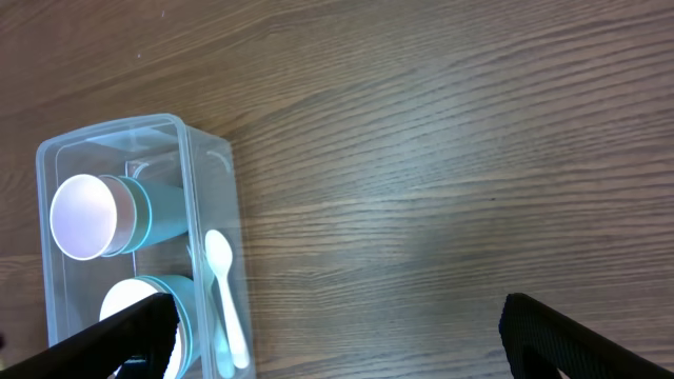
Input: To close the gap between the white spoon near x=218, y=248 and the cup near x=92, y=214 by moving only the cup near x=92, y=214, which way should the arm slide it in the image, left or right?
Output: right
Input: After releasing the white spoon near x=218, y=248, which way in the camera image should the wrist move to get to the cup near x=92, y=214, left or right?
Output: left
